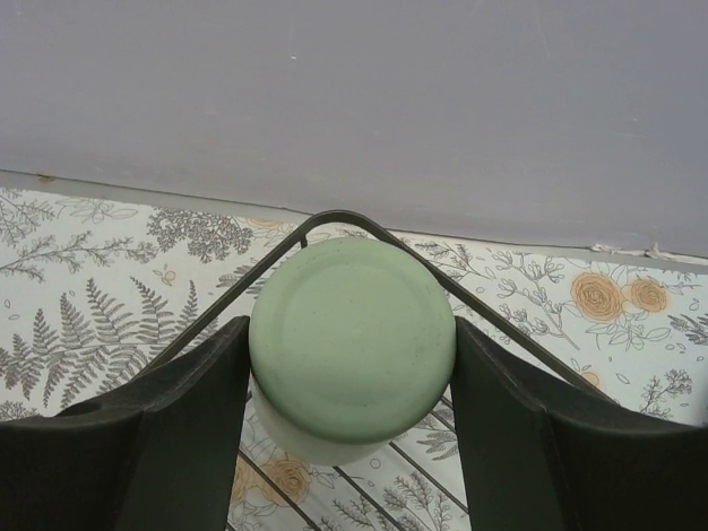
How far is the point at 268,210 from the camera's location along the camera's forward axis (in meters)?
0.361

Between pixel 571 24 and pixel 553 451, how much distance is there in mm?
211

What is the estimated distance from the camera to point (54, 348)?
0.295m

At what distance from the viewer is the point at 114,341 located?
29.9cm

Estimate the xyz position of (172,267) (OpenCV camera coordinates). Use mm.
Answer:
(-133, 1, 325)

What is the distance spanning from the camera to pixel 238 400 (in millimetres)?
120

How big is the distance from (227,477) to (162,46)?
235 mm

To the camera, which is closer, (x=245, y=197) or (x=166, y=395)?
(x=166, y=395)

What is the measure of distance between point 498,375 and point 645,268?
1.039ft

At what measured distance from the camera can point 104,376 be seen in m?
0.288

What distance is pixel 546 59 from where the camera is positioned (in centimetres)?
22.4

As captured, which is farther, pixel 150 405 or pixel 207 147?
pixel 207 147

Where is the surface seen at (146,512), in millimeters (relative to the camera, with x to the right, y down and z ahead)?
(-34, 40, 71)

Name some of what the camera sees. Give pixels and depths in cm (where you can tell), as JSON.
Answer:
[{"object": "pale green cup", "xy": [351, 340], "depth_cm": 12.8}, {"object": "rack wire", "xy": [335, 218]}]

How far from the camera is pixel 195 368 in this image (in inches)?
3.84

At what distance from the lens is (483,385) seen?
0.337 ft

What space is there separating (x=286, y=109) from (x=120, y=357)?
0.644ft

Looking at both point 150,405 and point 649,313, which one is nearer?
point 150,405
